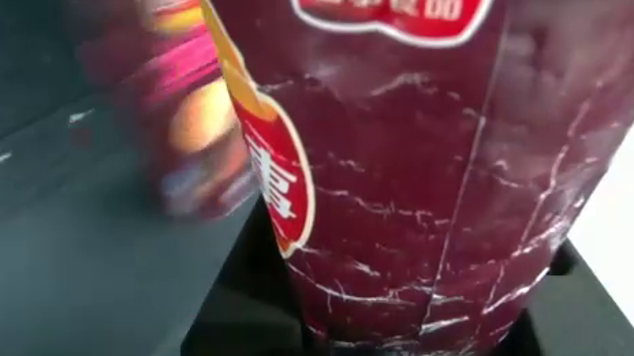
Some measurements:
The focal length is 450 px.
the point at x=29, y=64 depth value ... 0.28 m.
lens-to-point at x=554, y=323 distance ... 0.07 m.
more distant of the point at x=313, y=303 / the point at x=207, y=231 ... The point at x=207, y=231.
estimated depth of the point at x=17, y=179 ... 0.31 m.
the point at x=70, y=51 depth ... 0.30 m.
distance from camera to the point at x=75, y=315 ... 0.27 m.
